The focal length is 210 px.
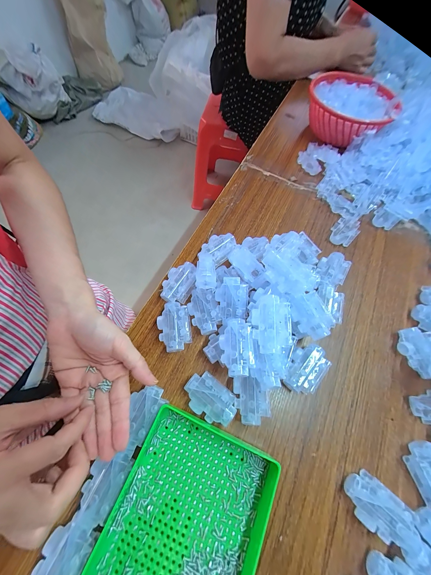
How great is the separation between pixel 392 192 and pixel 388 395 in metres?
0.373

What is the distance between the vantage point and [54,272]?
0.238m

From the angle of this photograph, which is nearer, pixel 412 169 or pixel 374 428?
pixel 374 428

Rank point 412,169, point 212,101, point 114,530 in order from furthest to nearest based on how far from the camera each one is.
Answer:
point 212,101 → point 412,169 → point 114,530

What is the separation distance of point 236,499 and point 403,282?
16.28 inches

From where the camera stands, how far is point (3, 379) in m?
0.268

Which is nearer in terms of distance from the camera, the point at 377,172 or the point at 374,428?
the point at 374,428

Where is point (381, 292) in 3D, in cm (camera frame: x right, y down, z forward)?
(28.4, 0.9, 35.9)

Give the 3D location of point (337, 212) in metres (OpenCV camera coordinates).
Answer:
(0.244, -0.150, 0.419)

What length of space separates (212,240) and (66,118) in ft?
5.762

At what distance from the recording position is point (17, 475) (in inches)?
5.99

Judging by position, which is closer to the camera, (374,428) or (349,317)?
(374,428)

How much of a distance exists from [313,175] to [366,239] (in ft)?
0.589

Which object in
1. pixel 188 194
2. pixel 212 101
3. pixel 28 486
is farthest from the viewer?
pixel 188 194

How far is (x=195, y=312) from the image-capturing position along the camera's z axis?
31.4 cm

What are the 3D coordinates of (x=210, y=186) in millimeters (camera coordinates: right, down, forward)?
(-27, -541, 1126)

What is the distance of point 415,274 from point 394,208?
135 millimetres

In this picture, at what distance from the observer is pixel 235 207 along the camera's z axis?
0.424 metres

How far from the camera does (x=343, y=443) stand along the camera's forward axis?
271mm

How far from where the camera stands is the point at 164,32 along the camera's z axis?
58.60 inches

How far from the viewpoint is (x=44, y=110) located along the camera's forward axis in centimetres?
131.7

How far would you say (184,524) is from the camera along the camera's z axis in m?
0.226

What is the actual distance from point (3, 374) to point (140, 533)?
0.805 ft
